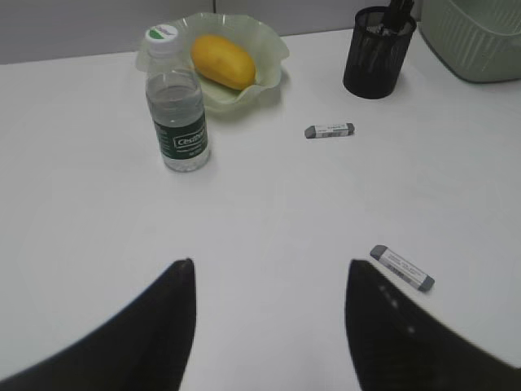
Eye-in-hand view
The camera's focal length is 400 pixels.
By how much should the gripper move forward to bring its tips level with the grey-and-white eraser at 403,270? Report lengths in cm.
24.7cm from the fingertips.
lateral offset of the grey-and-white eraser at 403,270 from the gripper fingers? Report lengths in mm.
Should be 140mm right.
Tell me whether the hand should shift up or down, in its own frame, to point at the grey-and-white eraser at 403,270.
It's down.
